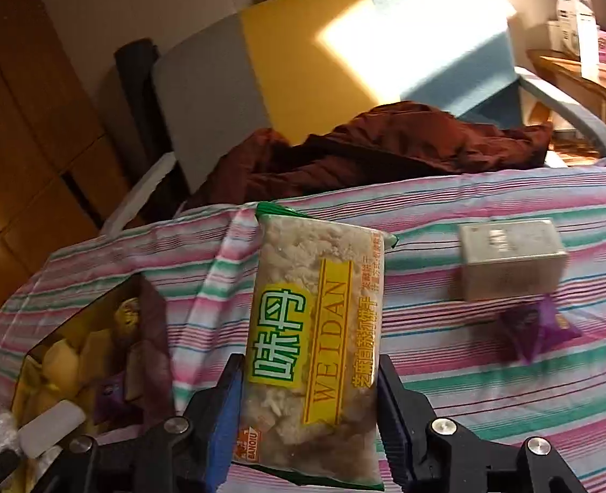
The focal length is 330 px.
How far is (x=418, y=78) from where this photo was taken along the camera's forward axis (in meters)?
0.798

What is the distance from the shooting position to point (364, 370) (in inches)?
4.02

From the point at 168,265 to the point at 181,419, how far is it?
435mm

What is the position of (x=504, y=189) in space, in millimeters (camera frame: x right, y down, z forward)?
(257, -78, 366)

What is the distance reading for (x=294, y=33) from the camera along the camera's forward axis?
2.667ft

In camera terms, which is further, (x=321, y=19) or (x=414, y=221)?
(x=321, y=19)

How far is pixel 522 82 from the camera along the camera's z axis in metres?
0.704

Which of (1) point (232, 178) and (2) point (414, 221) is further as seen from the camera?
(1) point (232, 178)

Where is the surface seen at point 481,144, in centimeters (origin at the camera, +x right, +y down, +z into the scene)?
(29.9, -17.9, 48.2)

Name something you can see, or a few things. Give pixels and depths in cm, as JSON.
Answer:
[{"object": "brown jacket", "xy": [363, 151], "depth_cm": 53.0}, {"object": "purple wrapper", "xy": [538, 329], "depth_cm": 20.1}, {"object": "tray", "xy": [153, 307], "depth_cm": 35.4}, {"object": "beige box", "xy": [512, 259], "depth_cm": 23.3}, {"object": "Weidan snack packet", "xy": [315, 345], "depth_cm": 10.5}]

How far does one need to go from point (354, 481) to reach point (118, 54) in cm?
143.4

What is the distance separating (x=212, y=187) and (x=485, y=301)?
0.549 m

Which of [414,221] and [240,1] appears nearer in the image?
[414,221]

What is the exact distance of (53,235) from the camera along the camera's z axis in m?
1.012

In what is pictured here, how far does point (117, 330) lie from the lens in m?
0.327

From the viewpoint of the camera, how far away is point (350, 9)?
2.459ft

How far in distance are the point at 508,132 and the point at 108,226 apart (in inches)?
38.74

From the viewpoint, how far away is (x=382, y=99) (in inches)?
33.92
